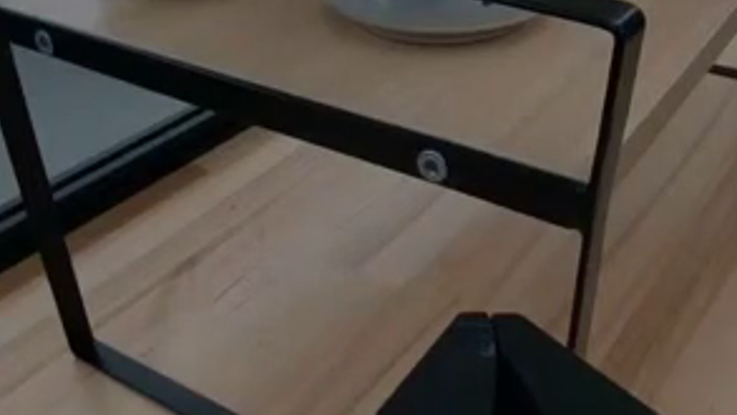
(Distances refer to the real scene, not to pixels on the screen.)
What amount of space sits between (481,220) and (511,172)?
9.33 inches

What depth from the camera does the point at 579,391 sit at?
0.262 feet

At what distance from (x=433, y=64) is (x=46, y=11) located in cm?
11.7

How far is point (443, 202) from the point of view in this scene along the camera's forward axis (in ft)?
1.354

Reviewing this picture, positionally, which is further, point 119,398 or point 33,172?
point 119,398

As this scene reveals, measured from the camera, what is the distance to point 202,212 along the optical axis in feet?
1.364

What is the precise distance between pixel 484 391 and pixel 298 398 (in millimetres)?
236

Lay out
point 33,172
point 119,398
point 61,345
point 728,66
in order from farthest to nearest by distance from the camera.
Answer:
point 728,66
point 61,345
point 119,398
point 33,172

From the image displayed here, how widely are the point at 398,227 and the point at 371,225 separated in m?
0.014

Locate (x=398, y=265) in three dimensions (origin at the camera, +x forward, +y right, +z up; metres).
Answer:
(0.372, 0.014, -0.026)

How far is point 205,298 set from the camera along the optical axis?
361mm

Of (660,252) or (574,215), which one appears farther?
(660,252)

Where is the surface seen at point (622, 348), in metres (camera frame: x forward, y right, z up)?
(0.320, 0.102, -0.057)

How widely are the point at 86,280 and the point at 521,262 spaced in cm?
19.7

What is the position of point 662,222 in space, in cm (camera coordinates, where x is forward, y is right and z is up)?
(38.9, 14.4, -0.7)

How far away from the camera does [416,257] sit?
37.6 centimetres

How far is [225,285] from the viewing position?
36.6cm

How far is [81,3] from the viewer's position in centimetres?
24.4

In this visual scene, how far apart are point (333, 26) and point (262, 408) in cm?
15.2

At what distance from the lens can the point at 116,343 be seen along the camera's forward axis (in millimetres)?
339

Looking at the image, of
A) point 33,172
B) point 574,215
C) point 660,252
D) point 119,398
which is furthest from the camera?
point 660,252

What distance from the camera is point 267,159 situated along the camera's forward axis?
455 mm
